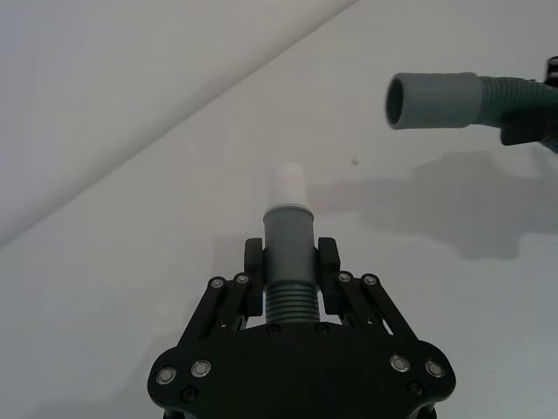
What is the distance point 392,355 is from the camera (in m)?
0.108

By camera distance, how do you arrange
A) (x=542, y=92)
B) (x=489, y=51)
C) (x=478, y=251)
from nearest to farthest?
(x=542, y=92), (x=478, y=251), (x=489, y=51)

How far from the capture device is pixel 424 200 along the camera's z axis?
10.48 inches

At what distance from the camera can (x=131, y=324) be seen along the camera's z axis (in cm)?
24.7

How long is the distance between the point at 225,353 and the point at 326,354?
0.032 metres

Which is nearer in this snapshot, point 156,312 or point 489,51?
point 156,312

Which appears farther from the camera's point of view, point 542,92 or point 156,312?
point 156,312

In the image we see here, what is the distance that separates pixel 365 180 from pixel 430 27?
0.273 metres

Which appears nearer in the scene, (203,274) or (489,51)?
(203,274)

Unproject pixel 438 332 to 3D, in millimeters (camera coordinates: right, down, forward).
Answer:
(96, 73, 204)

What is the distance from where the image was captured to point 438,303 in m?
0.215

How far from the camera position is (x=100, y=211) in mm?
313

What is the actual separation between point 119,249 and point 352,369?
0.239m

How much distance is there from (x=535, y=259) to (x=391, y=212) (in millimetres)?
99

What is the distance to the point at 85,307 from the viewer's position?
0.258m

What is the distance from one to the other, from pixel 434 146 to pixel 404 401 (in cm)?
25.6

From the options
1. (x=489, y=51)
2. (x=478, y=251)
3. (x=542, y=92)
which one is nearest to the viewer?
(x=542, y=92)

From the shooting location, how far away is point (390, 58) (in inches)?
15.30

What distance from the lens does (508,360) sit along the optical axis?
0.194 m

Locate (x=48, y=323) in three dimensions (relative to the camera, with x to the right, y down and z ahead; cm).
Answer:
(-17.2, 8.4, 25.3)

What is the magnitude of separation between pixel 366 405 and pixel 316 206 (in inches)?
7.40

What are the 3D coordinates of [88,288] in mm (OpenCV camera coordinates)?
(-149, 61, 268)

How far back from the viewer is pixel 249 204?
0.290 m
